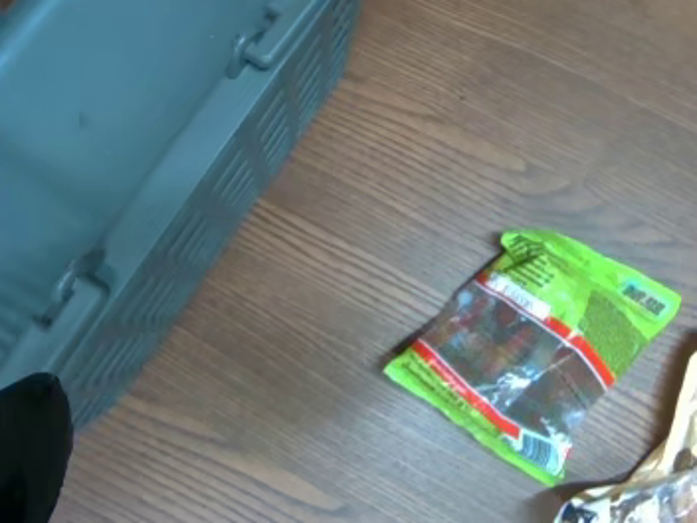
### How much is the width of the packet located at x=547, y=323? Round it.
12 centimetres

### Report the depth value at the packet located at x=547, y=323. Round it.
44 centimetres

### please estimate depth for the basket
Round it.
50 centimetres

